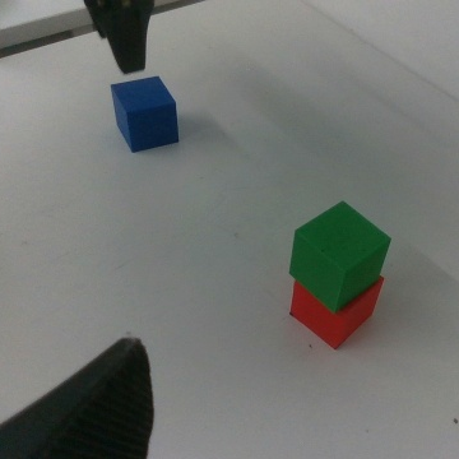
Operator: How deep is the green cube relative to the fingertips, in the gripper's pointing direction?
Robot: Approx. 27.0 cm.
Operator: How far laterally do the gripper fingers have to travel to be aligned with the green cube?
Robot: Probably 2.4 cm to the right.
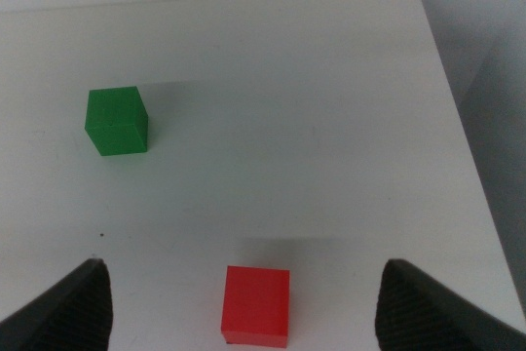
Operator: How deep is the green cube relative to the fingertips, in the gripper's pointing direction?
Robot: Approx. 32.6 cm.
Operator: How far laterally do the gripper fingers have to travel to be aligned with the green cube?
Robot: Probably 10.8 cm to the left.
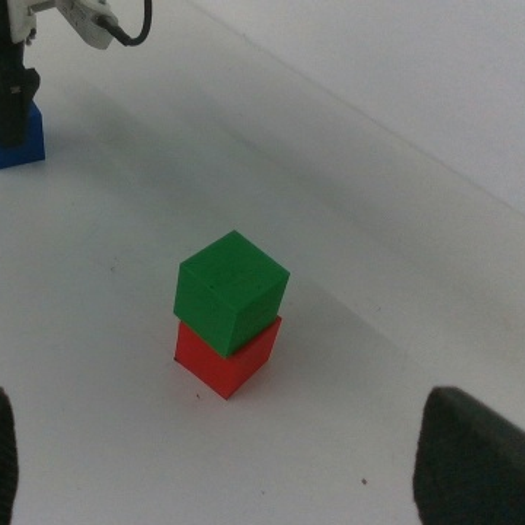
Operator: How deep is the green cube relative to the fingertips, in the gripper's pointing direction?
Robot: Approx. 26.9 cm.
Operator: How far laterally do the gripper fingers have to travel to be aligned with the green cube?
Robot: Probably 2.4 cm to the right.
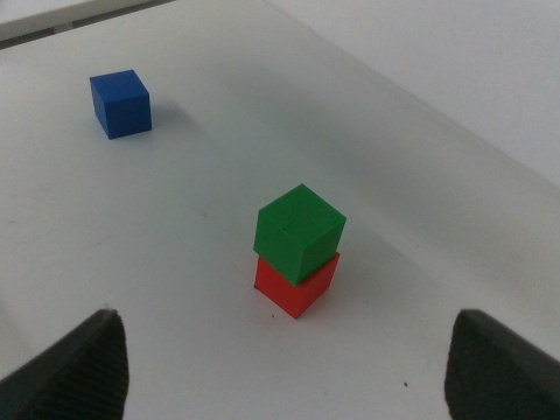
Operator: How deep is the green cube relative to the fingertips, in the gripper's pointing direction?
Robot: Approx. 27.0 cm.
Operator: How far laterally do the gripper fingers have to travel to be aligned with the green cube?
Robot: Probably 2.4 cm to the right.
